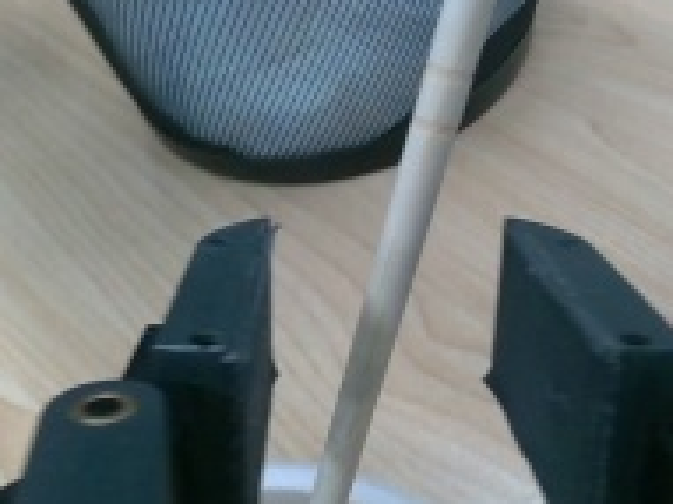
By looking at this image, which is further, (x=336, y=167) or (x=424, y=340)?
(x=336, y=167)

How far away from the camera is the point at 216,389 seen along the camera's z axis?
7.2 cm

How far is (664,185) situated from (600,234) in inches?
1.22

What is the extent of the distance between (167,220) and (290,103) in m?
0.074

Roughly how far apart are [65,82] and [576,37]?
0.254 meters

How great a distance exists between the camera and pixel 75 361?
0.905 ft

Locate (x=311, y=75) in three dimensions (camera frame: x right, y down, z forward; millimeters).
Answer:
(-9, -64, 274)

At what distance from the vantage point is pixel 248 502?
0.256ft

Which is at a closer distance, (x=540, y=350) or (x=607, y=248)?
(x=540, y=350)

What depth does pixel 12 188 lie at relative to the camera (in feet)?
1.148

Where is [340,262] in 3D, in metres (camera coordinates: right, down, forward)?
(0.001, 0.004, 0.279)

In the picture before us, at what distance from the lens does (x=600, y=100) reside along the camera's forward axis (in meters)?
0.302

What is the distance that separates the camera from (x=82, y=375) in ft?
0.890

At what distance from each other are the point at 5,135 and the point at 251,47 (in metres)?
0.177

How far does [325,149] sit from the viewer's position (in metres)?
0.295

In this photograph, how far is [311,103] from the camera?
28.2 centimetres

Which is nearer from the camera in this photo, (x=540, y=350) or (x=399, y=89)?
(x=540, y=350)
